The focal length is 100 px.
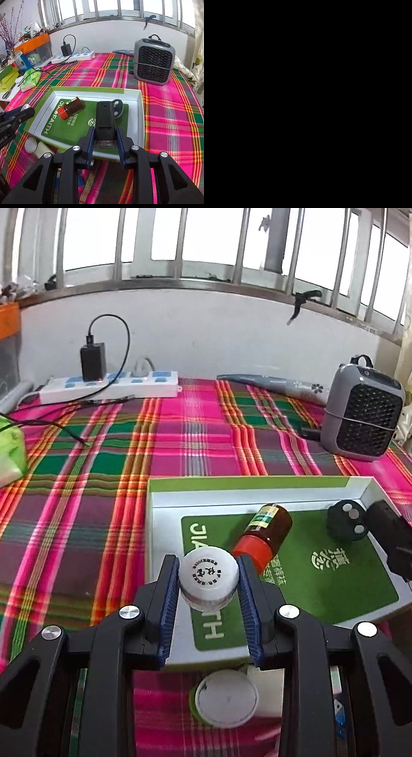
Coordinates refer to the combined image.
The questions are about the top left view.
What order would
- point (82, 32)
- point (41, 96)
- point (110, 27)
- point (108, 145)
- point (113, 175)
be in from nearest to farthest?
point (108, 145) < point (113, 175) < point (41, 96) < point (110, 27) < point (82, 32)

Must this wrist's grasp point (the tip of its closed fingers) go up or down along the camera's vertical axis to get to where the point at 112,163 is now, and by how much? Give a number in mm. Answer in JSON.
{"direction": "down", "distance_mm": 63}

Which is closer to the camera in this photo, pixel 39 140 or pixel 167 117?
pixel 39 140

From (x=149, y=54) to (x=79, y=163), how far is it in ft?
0.86

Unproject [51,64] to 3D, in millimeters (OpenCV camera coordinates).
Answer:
(-298, -226, 488)

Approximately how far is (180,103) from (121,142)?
232 millimetres

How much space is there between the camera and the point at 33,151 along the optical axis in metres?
0.13

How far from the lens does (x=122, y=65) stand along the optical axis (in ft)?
1.19

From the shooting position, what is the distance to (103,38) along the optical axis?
0.52 metres

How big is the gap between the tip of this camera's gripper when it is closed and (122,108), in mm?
72

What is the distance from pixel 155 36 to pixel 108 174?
2.260 feet

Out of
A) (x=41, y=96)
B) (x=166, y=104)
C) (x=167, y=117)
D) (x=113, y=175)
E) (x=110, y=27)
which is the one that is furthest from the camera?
(x=110, y=27)

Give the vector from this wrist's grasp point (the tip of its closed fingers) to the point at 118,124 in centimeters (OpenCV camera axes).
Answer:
(2.9, 0.3, 6.0)

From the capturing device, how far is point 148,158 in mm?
60

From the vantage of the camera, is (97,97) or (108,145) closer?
(108,145)

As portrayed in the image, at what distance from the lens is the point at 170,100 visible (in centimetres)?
21.6

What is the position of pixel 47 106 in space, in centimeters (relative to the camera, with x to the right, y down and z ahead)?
(-15.3, 1.1, 24.0)

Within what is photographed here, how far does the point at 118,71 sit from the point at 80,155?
0.29 m

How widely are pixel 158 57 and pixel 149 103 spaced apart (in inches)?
4.91

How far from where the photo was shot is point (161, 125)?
0.562ft

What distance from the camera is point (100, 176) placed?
0.12 m

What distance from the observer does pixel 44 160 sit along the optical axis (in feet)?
0.18

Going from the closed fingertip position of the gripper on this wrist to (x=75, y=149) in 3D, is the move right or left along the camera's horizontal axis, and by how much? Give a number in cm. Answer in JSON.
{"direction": "left", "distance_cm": 2.7}

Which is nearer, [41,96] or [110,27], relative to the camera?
[41,96]

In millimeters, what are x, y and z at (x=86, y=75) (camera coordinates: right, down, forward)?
(-54, -94, 332)

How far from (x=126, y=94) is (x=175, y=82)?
224mm

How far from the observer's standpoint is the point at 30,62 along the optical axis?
52.8cm
